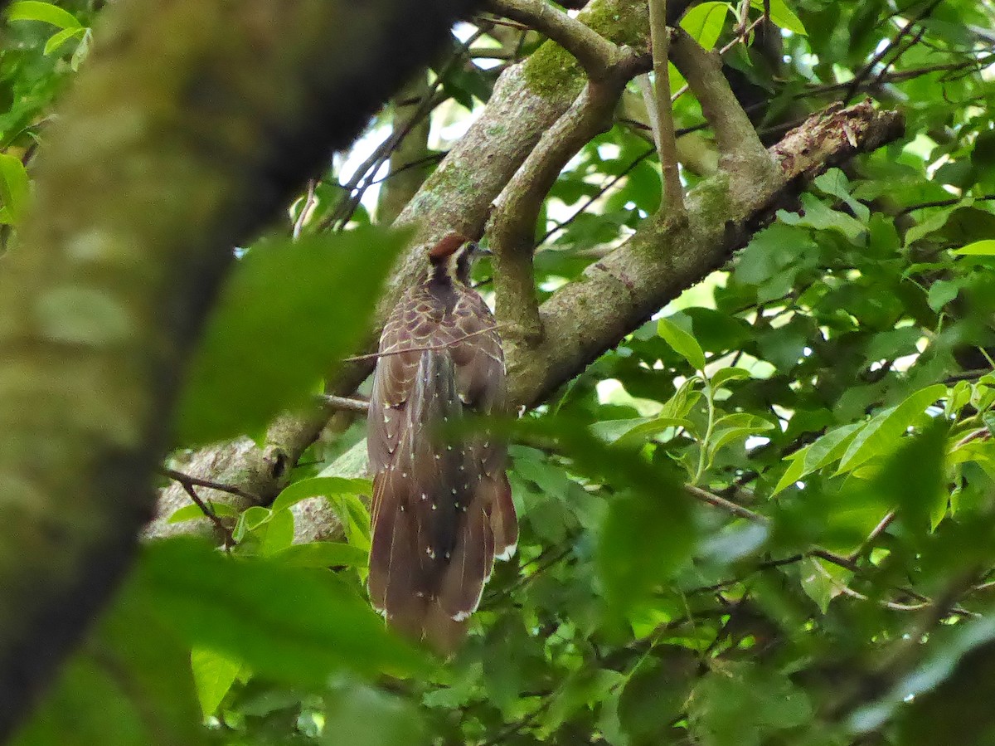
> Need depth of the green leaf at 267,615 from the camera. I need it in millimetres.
Estimated at 694 mm.
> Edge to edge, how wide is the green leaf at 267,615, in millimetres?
It's about 43 mm across.
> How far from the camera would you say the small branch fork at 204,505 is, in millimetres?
Close to 1116 mm.
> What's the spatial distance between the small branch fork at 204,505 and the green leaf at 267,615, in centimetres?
Somewhere around 43.4 cm.
